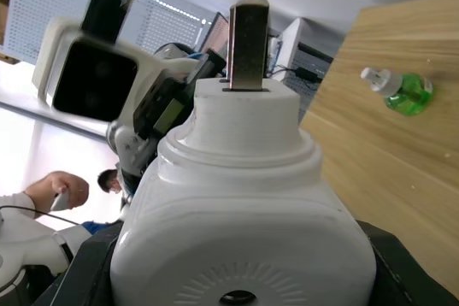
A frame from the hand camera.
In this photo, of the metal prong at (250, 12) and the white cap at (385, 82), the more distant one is the white cap.
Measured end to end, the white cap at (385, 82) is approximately 5 centimeters.
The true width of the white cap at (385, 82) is 3 centimeters.
